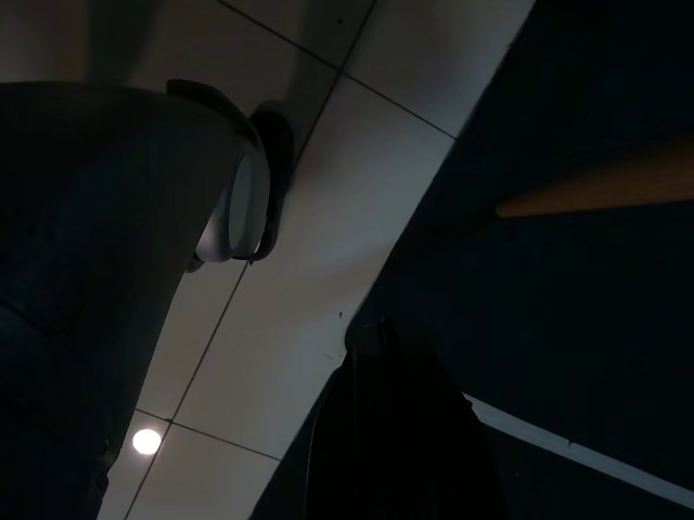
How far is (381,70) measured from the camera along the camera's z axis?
1.710ft

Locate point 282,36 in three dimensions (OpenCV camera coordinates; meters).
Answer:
(-0.075, -0.251, 0.505)

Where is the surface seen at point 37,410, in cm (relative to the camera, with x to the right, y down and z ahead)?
(-7.1, 3.6, 10.0)

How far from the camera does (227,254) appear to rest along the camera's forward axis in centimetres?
32.3

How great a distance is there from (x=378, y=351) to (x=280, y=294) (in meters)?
0.511

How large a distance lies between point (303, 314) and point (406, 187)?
21.6 centimetres

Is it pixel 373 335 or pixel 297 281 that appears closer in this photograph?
pixel 373 335

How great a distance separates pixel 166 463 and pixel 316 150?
1.619ft

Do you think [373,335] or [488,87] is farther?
[488,87]

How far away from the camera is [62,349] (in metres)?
0.109

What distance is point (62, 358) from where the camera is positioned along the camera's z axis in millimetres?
108

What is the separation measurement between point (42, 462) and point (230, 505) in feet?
2.134

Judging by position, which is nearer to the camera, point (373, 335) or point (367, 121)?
point (373, 335)

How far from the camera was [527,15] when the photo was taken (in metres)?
0.517

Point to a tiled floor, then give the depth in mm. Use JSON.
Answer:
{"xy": [315, 261], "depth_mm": 576}

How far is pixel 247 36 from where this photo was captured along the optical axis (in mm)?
500

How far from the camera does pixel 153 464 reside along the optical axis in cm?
63.2

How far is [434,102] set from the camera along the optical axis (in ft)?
1.759
